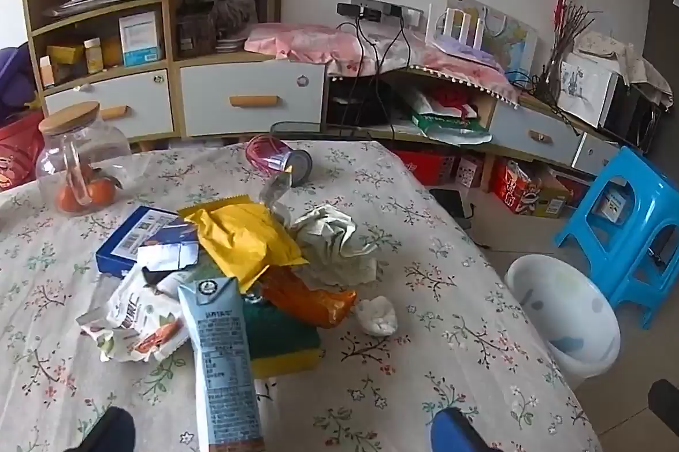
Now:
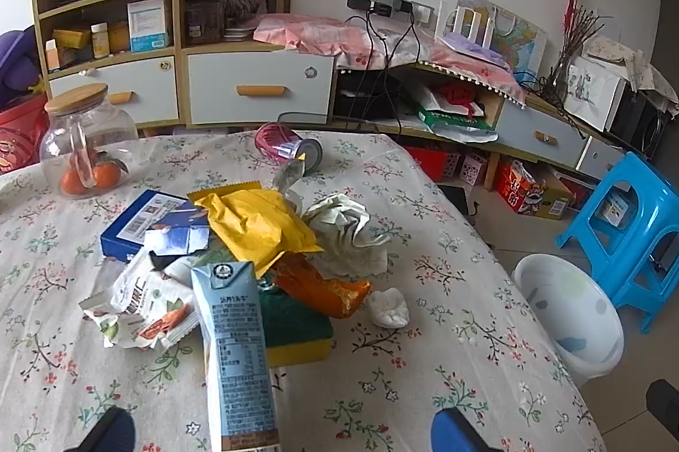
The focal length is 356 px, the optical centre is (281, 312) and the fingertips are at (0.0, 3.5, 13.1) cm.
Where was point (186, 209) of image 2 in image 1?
[177, 225]
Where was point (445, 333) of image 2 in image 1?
[435, 339]
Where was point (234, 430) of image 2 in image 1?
[221, 439]
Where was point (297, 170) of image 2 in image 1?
[284, 183]
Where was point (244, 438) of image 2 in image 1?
[230, 446]
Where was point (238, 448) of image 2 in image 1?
out of view
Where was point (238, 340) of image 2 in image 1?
[223, 353]
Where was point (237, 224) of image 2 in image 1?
[224, 239]
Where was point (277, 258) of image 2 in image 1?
[262, 271]
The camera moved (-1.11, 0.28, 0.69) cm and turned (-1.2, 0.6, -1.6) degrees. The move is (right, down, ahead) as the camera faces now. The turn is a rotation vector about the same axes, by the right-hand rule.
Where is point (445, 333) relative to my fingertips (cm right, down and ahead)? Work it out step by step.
Same point in image 1: (435, 339)
Lens distortion: too large to triangulate
Depth ≈ 27.6 cm
Right of the camera ≈ 13.8 cm
Down from the camera ≈ 1.8 cm
From the fingertips = (right, down, depth) - fingertips = (13.8, 1.8, 27.6) - (0.0, 3.5, 13.1) = (13.8, -1.7, 14.5) cm
Is that point where the fingertips would close? no
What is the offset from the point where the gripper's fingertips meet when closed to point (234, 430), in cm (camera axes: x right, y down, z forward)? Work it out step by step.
Same point in image 1: (221, 439)
Lens distortion: too large to triangulate
Depth ≈ 16.1 cm
Right of the camera ≈ -2.2 cm
Down from the camera ≈ 5.6 cm
From the fingertips = (right, down, depth) - fingertips = (-2.2, 5.6, 16.1) - (0.0, 3.5, 13.1) = (-2.2, 2.1, 3.0) cm
Is that point where the fingertips would close? no
